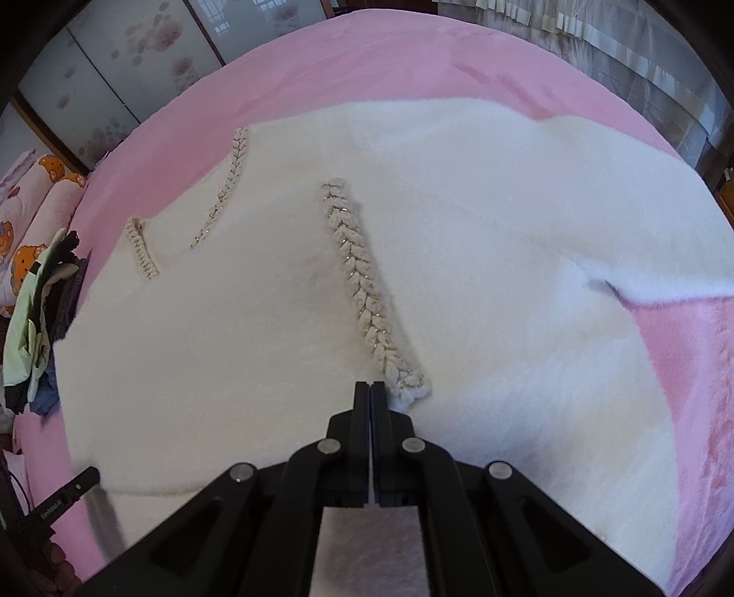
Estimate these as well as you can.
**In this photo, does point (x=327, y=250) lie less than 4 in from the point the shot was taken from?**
no

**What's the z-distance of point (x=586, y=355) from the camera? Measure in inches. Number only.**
4.1

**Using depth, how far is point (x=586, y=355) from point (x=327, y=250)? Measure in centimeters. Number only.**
14.8

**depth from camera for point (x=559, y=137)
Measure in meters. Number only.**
0.159

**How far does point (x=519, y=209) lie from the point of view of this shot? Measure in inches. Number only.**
5.5

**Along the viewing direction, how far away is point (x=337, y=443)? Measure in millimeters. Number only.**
79

